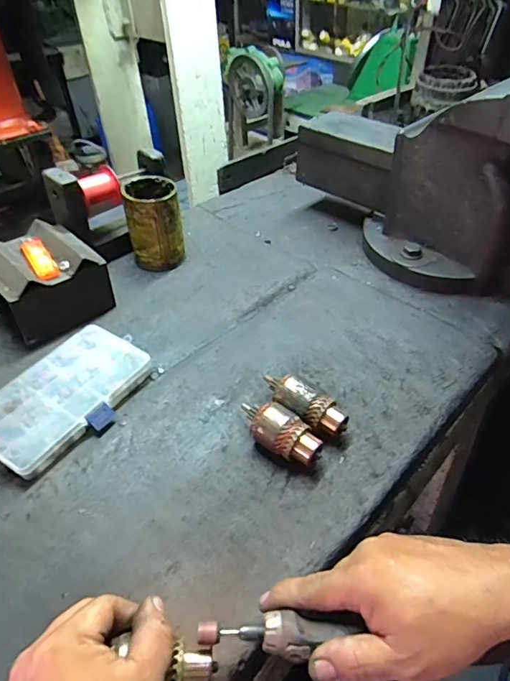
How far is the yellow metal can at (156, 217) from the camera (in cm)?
69.3
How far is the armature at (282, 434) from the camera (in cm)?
48.2
